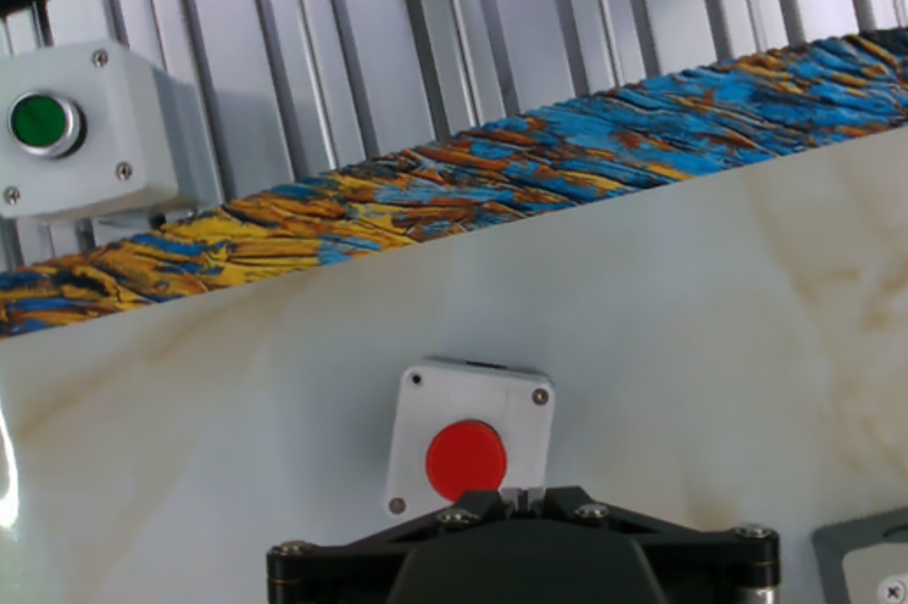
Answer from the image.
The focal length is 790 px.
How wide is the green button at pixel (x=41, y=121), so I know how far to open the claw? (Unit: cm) I'd say 2.6 cm.
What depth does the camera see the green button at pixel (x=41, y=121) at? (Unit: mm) 348 mm.
